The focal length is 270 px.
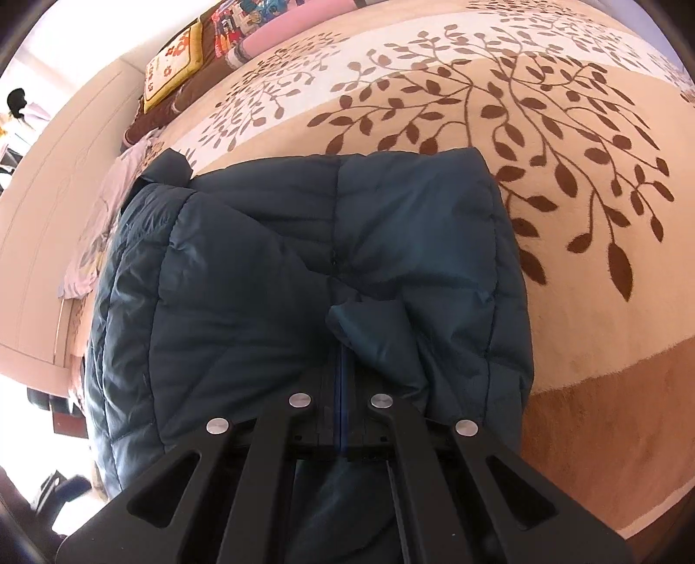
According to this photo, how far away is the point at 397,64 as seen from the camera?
25.0 cm

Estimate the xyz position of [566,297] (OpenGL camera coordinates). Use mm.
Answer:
(130, -7, -116)

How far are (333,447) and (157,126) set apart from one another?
124.5 centimetres

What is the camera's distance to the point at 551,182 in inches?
5.35

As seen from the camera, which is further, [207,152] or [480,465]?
[207,152]

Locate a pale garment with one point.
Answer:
(100, 226)

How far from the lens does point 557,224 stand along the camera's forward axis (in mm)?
129

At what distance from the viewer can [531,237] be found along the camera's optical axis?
0.135 meters

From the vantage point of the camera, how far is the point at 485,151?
164 mm

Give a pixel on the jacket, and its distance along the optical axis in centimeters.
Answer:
(243, 277), 10.3 centimeters

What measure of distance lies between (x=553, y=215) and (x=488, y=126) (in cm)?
9.6

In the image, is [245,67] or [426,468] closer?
[426,468]

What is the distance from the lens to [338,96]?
266 millimetres

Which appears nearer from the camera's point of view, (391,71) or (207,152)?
(391,71)

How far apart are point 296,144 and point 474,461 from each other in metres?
0.297

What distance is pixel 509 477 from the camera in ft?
0.144

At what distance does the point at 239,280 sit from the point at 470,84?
27.8cm

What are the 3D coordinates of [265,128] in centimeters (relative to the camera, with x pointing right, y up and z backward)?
(-10.9, 21.8, -31.5)

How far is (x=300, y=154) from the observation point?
0.246 meters
